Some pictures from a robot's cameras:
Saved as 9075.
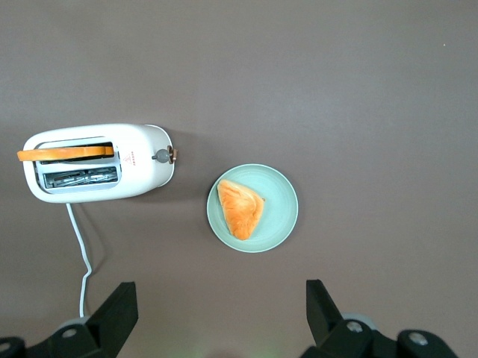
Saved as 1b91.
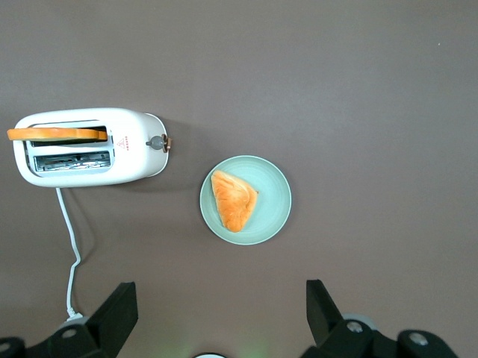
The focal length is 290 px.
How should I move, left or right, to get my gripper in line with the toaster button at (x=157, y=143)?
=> Left
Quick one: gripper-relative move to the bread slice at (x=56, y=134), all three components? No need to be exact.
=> Left 0.26 m, up 0.09 m, forward 0.28 m
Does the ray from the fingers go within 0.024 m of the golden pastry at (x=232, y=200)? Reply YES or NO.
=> NO
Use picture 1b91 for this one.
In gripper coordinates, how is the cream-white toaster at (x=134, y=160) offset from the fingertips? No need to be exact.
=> Left 0.17 m, up 0.04 m, forward 0.34 m
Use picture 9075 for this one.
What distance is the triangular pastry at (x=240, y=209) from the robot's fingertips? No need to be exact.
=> 0.45 m
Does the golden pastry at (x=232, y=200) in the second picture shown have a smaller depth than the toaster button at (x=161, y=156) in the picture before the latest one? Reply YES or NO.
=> NO
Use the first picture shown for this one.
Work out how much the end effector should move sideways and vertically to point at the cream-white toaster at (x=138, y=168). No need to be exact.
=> Left 0.17 m, up 0.03 m
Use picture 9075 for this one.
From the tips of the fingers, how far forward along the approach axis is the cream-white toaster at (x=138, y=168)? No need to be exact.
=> 0.34 m
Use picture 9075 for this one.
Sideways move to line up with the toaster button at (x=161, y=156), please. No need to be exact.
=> Left 0.13 m
